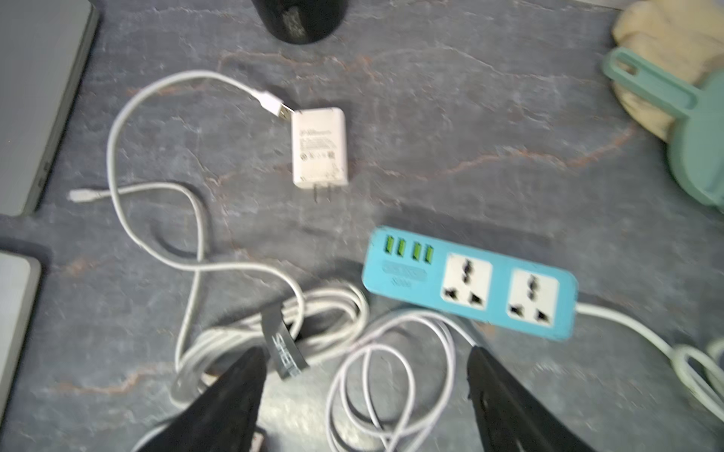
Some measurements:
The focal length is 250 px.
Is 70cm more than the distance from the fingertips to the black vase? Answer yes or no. Yes
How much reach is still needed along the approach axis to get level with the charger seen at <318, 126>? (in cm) 16.7cm
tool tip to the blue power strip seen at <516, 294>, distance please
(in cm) 14.9cm
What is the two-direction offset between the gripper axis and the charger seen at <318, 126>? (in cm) 4.0cm to the left, 5.9cm up
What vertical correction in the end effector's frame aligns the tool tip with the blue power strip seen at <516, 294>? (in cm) 4.2cm down
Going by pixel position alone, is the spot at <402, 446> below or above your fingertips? Below
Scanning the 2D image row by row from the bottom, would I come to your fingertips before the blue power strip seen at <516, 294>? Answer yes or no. Yes
